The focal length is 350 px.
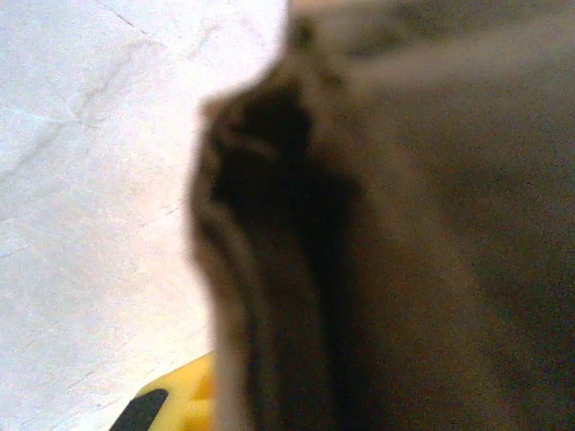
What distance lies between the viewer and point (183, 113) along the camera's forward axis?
232mm

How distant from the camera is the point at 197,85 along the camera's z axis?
0.239 metres

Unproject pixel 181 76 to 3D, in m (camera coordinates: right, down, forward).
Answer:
(-0.066, -0.092, 0.230)

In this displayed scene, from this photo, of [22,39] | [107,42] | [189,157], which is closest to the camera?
[22,39]

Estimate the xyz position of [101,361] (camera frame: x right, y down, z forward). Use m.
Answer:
(-0.100, 0.081, 0.195)

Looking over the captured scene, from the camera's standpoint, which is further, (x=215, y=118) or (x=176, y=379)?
(x=215, y=118)

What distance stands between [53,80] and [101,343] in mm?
142

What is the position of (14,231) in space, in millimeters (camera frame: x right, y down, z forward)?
(-128, 7, 167)

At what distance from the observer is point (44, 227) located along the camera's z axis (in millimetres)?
176

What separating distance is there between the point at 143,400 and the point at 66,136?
0.546ft

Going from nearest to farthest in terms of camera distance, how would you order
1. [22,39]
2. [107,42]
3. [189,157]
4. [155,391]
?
1. [155,391]
2. [22,39]
3. [107,42]
4. [189,157]

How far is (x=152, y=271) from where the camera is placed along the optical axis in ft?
0.708

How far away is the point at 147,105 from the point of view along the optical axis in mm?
214

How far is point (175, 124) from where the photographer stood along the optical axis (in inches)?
8.96

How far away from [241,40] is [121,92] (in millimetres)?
107

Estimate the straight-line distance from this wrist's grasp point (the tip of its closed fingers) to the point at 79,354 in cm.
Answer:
14.9

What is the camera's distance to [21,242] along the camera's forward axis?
0.169 meters

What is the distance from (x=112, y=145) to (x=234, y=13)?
0.460 feet

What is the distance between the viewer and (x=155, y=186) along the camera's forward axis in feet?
0.714

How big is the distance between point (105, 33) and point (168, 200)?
0.330 feet

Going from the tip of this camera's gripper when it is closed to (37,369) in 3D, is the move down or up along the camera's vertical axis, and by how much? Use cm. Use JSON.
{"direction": "down", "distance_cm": 4.1}

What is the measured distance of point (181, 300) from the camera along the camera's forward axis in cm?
23.0

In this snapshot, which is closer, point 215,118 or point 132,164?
point 132,164

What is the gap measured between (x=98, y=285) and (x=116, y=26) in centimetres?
14.8

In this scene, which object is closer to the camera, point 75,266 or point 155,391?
point 155,391

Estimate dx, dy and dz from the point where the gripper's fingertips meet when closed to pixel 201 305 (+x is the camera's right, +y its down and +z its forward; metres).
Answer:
(-0.056, 0.026, 0.148)

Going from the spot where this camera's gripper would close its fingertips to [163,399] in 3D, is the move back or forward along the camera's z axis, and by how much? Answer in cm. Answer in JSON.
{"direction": "back", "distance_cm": 3.3}
